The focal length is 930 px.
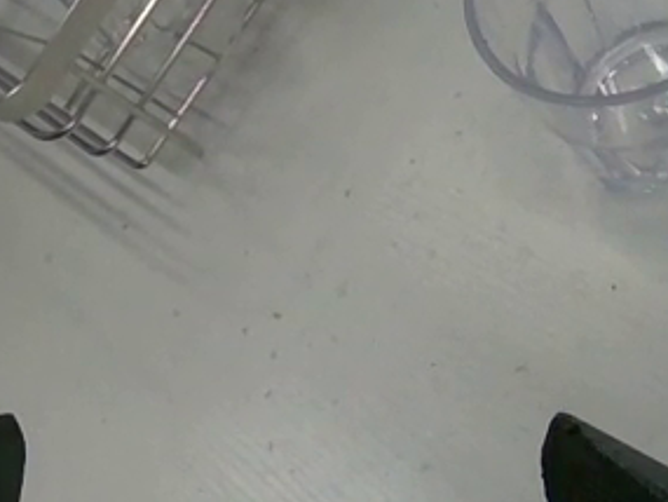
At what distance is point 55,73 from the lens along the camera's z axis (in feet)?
1.035

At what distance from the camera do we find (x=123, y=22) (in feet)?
1.513

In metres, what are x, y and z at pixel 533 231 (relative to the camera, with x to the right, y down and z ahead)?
(0.070, -0.007, 0.333)

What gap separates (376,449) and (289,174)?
122mm

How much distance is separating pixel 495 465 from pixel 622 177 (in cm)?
10.8

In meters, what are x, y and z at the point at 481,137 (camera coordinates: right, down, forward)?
(0.055, -0.042, 0.354)

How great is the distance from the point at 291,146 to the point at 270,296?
0.066m

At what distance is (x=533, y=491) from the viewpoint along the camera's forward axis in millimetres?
303

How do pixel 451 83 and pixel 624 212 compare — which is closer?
pixel 624 212

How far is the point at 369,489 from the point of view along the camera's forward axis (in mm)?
329

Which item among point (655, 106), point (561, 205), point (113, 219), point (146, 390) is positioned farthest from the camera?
point (113, 219)

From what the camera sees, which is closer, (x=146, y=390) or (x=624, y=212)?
(x=624, y=212)

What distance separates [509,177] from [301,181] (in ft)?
0.289

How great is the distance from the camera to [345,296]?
0.358 m

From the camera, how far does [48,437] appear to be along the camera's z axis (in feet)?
1.323

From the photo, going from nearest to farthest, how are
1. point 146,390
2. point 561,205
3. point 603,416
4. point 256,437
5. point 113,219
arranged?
1. point 603,416
2. point 561,205
3. point 256,437
4. point 146,390
5. point 113,219

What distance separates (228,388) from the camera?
14.52 inches

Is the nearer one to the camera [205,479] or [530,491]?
[530,491]

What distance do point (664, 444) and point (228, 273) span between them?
18.4 centimetres

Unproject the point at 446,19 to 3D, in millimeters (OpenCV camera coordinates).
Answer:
(45, -92, 379)

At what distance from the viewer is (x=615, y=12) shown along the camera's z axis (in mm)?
338

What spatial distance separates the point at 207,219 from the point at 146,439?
98 millimetres

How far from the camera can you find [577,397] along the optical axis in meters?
0.307
